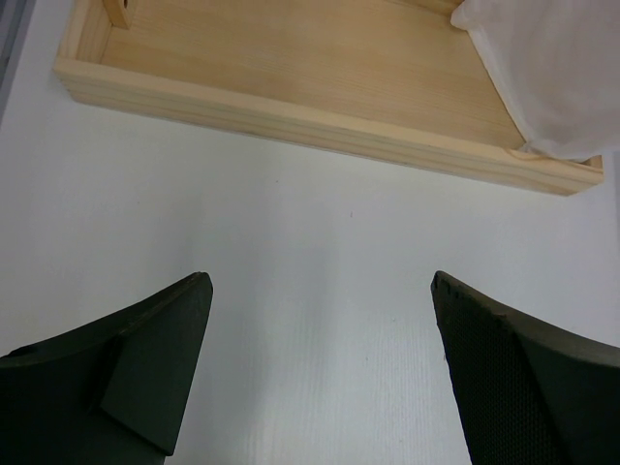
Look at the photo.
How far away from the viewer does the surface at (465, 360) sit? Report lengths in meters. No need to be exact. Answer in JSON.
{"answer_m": 0.11}
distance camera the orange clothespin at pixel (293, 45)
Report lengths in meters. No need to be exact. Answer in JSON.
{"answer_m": null}
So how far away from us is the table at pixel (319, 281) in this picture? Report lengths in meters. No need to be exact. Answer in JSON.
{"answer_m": 0.38}
